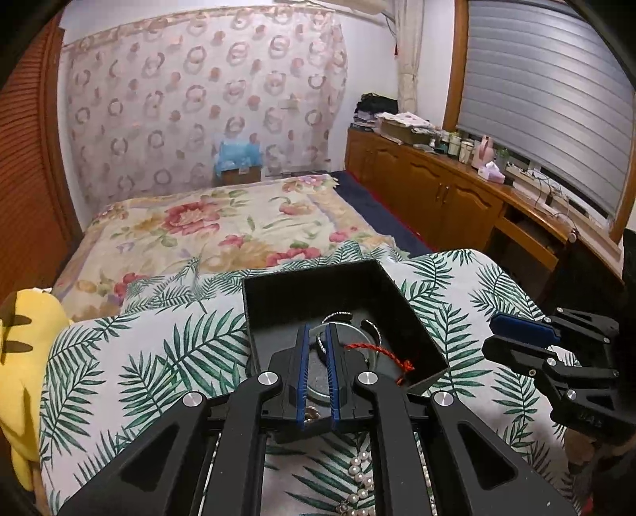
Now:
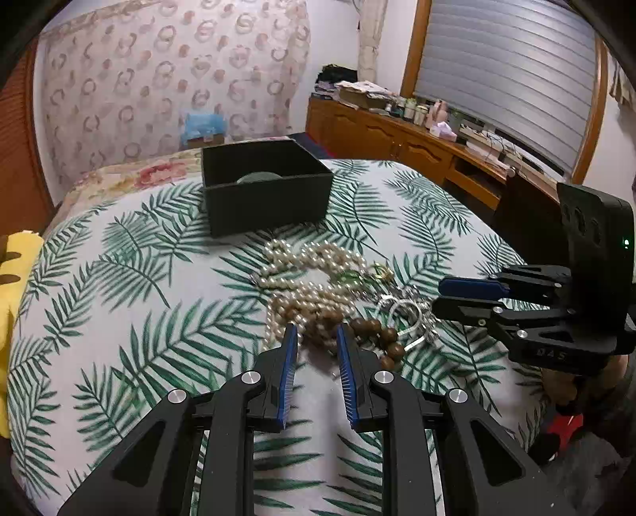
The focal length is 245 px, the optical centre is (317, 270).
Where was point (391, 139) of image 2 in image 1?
[438, 180]
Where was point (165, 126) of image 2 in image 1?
[197, 154]
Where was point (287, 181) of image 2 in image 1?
hidden
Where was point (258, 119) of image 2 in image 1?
[295, 151]
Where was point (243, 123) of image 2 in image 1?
[280, 154]
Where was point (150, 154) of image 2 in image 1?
[182, 182]
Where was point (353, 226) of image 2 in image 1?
hidden
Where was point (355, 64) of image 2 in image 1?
[395, 93]
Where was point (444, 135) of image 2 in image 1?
[493, 177]
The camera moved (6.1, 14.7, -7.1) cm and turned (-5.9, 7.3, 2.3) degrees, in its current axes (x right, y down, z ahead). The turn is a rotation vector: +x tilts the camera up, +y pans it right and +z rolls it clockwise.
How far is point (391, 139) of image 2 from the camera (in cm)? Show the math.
Same point in image 1: (438, 180)
Lens distortion: too large to triangulate
Depth ≈ 139.7 cm
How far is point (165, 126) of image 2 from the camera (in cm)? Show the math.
Same point in image 1: (197, 154)
Lens distortion: too large to triangulate
Depth ≈ 143.6 cm
